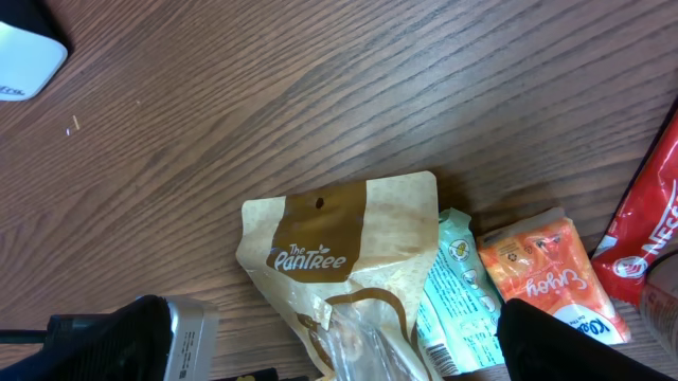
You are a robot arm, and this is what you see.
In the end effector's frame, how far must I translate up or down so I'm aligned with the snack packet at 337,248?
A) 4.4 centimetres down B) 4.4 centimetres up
A)
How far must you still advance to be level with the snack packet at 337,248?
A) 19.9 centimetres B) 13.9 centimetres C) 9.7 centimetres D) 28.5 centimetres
C)
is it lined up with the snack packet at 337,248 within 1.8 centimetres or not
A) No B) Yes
A)
